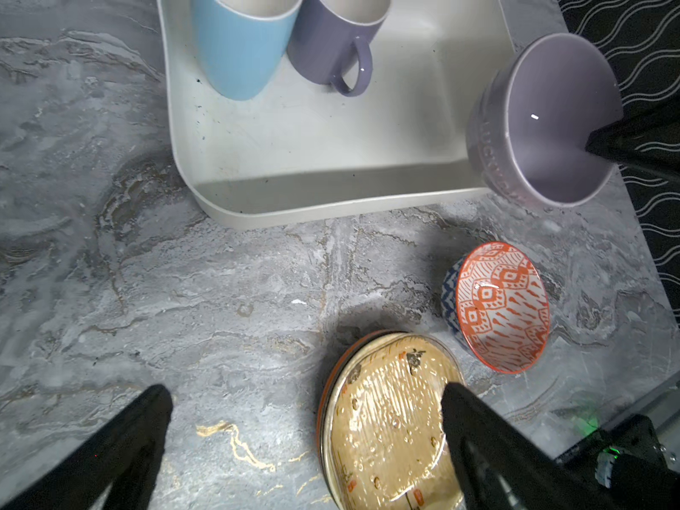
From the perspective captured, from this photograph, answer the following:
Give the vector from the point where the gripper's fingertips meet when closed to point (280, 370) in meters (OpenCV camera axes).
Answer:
(-0.044, 0.052, 0.166)

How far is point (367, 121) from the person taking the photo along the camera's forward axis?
33.4 cm

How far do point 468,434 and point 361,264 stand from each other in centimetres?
23.4

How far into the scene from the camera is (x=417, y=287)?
0.336 m

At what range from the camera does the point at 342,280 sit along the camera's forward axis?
299 millimetres

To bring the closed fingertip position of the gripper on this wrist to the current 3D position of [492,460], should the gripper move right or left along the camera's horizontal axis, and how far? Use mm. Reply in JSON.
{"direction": "right", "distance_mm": 45}

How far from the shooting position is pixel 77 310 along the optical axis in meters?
0.204

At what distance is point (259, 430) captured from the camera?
24.9 centimetres

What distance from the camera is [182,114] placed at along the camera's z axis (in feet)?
0.789

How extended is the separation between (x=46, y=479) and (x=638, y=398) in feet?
2.060

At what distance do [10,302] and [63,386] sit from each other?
70 mm

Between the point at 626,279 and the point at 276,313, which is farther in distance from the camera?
the point at 626,279

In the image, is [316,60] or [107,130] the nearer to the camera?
[107,130]

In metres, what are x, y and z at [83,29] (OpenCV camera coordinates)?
(-0.235, -0.193, 0.227)

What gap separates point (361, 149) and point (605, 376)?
434 mm

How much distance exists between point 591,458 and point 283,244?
44.2cm

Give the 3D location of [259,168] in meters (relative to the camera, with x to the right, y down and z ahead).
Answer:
(-0.082, -0.081, 0.274)

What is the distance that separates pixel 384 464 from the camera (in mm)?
263

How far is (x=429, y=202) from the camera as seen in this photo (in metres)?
0.298

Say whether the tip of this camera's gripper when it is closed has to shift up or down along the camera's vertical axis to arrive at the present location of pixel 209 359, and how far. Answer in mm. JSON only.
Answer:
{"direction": "down", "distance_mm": 38}

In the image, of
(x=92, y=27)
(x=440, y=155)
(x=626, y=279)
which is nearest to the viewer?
(x=92, y=27)

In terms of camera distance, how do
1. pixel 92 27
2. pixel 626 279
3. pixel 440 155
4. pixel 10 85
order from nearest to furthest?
1. pixel 10 85
2. pixel 92 27
3. pixel 440 155
4. pixel 626 279

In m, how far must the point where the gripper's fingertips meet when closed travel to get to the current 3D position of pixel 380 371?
0.187

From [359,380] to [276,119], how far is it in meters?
0.251

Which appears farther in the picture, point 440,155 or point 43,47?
point 440,155

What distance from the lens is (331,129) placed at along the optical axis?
314mm

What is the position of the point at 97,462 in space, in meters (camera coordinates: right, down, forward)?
(-0.061, 0.049, 0.068)
